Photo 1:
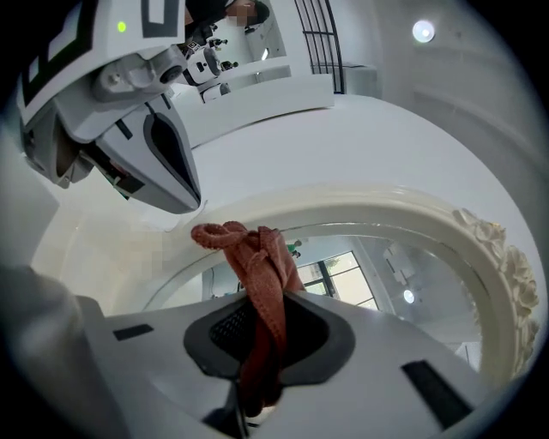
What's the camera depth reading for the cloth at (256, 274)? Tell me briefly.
0.085 m or so.

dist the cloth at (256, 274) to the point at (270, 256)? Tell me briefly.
~0.017 m

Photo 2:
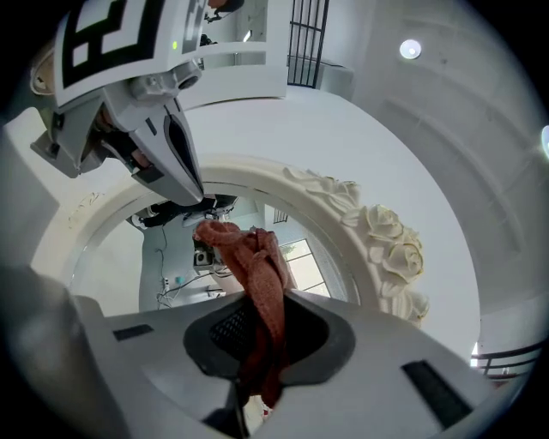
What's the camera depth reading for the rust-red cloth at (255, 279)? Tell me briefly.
Close to 0.085 m.

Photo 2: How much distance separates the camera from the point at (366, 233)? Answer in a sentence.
The camera is 0.126 m from the point at (366, 233).

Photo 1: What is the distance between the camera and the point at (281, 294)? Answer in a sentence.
That's 0.079 m.

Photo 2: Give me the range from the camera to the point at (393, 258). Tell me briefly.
Close to 0.104 m.

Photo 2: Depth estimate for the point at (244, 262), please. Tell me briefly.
Close to 0.095 m.

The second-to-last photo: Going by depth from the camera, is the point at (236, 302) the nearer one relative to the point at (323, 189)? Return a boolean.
true

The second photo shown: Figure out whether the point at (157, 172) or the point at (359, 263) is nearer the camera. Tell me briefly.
Going with the point at (157, 172).

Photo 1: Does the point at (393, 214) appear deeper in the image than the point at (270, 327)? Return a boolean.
true

